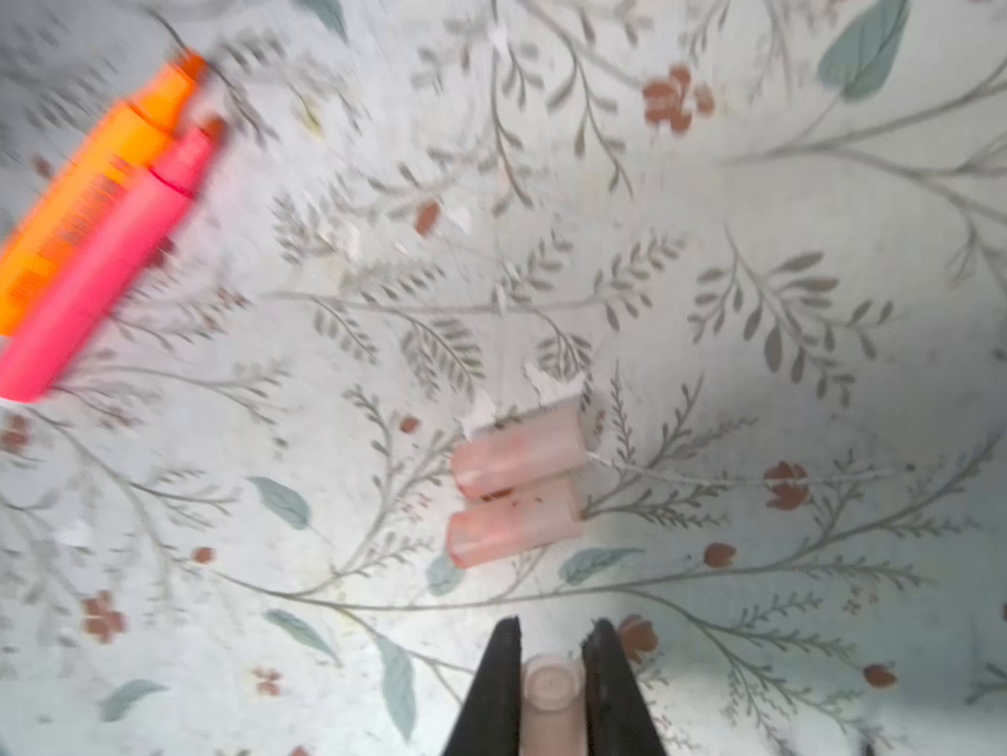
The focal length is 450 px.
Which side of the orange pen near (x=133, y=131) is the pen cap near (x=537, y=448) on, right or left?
Right
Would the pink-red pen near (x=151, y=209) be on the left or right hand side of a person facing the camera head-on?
Right
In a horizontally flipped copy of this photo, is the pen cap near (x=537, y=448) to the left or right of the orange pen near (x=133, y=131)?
Left
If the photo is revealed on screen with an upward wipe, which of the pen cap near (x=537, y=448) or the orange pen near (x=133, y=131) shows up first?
The pen cap
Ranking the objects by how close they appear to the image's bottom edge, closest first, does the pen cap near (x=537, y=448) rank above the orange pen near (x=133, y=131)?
Yes
